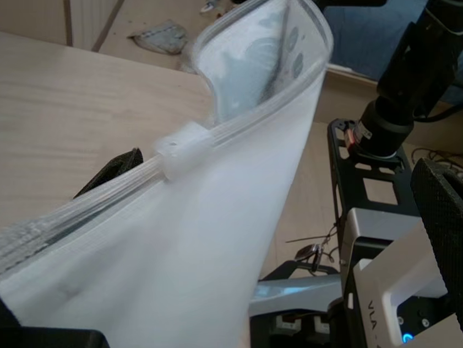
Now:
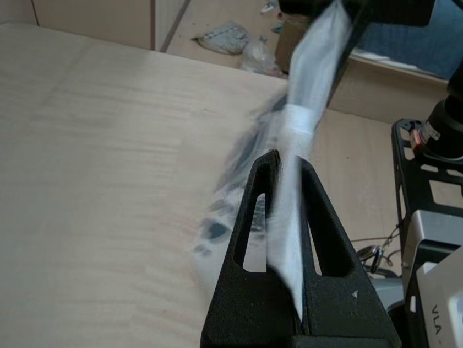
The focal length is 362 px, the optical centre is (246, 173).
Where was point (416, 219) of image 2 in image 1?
[352, 217]
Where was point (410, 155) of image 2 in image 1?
[345, 154]
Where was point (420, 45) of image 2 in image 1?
[353, 48]
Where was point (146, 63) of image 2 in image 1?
[60, 60]
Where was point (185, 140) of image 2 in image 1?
[104, 144]
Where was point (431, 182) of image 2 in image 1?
[365, 180]
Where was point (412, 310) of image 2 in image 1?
[350, 306]
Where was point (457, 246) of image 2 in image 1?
[390, 241]
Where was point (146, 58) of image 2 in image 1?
[61, 54]
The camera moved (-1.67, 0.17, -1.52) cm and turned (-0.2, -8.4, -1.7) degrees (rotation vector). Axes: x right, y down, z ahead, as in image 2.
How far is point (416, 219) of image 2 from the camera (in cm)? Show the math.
In image 1: (352, 217)
Lens distortion: small
Without the rotation = (352, 217) rotated by (0.2, 8.4, 1.7) degrees = (411, 222)
Parallax in x = 411 - 416 = -5 px, too small to triangulate
Depth: about 52.5 cm
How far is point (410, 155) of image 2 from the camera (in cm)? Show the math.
In image 1: (345, 154)
Lens distortion: small
Without the rotation = (345, 154) rotated by (0.2, 8.4, 1.7) degrees = (405, 156)
Parallax in x = 405 - 410 = -5 px, too small to triangulate
Depth: about 63.6 cm
